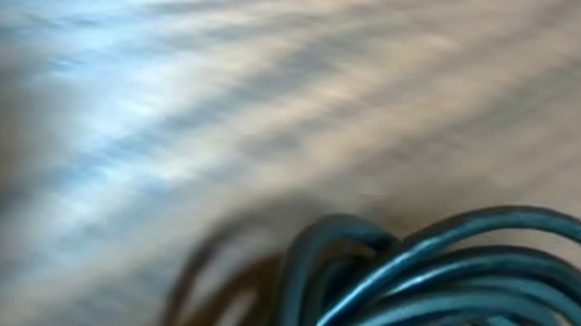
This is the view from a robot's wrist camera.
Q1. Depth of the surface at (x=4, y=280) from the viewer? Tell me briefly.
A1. 8.8 cm.

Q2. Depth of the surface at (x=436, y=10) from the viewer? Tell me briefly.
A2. 12.5 cm.

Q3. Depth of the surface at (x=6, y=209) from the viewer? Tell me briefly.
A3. 8.8 cm.

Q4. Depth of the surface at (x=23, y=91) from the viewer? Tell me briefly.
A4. 8.8 cm.

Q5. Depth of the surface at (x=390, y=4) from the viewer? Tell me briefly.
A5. 11.9 cm.

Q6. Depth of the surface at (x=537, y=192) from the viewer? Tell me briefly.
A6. 14.6 cm.

